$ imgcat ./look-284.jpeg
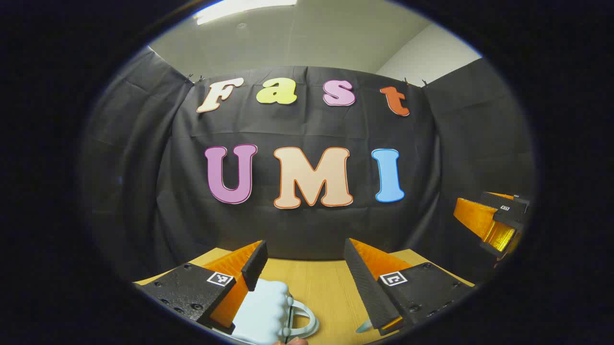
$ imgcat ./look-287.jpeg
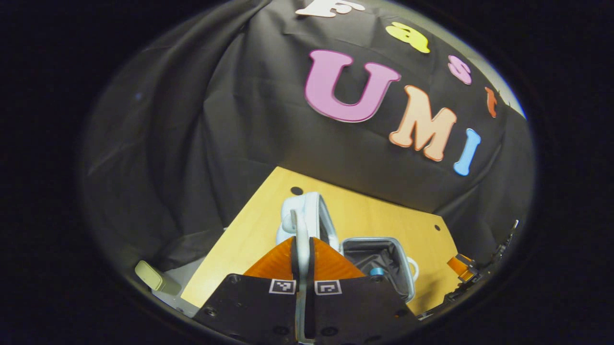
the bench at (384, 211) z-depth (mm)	632
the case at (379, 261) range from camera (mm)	385
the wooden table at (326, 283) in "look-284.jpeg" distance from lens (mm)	437
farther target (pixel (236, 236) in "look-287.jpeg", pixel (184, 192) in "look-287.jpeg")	pixel (184, 192) in "look-287.jpeg"
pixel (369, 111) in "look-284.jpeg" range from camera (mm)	687
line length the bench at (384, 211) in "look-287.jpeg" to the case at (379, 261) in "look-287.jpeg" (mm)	305
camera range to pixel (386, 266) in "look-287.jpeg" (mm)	365
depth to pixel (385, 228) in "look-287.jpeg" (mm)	534
